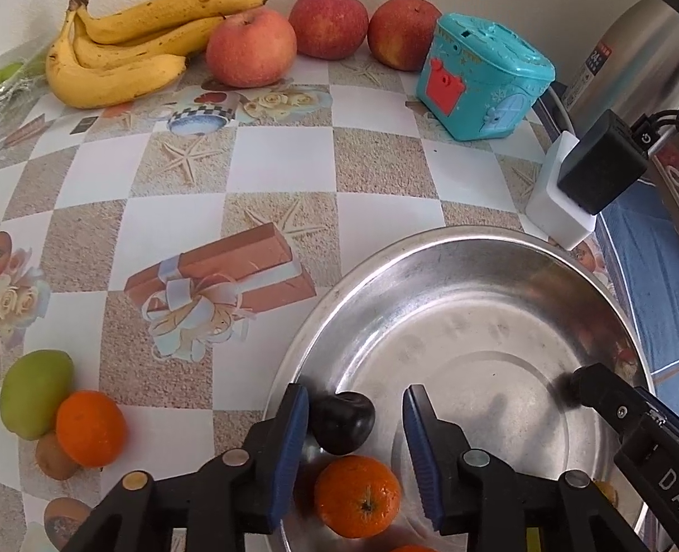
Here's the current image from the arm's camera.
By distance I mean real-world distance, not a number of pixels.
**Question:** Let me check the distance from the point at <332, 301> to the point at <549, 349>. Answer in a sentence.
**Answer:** The actual distance between the point at <332, 301> and the point at <549, 349> is close to 14.0 centimeters.

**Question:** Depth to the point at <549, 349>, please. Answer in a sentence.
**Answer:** The depth of the point at <549, 349> is 17.9 centimeters.

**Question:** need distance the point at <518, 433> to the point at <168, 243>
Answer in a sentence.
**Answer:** The actual distance between the point at <518, 433> and the point at <168, 243> is close to 22.2 centimeters.

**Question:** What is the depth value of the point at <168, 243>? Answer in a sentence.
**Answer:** The depth of the point at <168, 243> is 17.6 centimeters.

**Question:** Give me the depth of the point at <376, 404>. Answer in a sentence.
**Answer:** The camera depth at the point at <376, 404> is 15.5 centimeters.

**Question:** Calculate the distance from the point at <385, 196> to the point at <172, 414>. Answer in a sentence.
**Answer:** The point at <385, 196> and the point at <172, 414> are 17.1 centimeters apart.

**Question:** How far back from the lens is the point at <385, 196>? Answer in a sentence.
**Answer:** The estimated depth of the point at <385, 196> from the camera is 20.7 centimeters.

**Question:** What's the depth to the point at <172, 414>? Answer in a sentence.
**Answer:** Looking through the camera, the point at <172, 414> is about 14.1 centimeters away.

